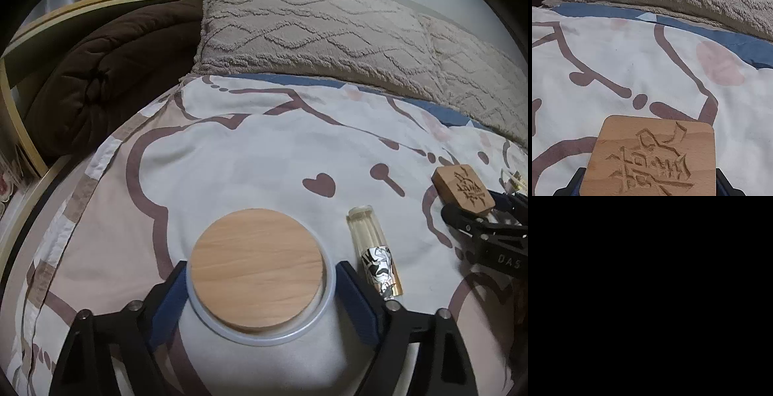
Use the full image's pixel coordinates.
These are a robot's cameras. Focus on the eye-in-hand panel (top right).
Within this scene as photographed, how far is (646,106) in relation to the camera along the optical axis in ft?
0.462

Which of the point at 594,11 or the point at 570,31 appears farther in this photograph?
the point at 594,11

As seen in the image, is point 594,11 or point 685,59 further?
point 594,11

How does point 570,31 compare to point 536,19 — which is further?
point 536,19

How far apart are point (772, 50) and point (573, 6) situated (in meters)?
0.349

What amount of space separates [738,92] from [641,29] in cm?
13.2

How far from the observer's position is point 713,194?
0.269ft

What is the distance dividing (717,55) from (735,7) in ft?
0.671

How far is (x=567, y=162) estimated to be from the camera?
0.104m

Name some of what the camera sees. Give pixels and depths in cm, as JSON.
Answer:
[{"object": "carved wooden block", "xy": [651, 166], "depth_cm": 9.6}]

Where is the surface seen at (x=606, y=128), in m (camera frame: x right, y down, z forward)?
(-0.030, 0.019, 0.115)

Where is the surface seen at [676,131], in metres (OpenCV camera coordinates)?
(0.015, 0.020, 0.112)

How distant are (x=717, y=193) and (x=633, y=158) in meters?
0.052

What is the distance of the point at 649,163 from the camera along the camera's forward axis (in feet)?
0.316

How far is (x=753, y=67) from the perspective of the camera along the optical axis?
185 mm

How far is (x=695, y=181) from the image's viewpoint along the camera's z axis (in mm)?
88

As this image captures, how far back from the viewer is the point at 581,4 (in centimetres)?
32.5

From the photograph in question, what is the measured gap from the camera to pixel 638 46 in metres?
0.195
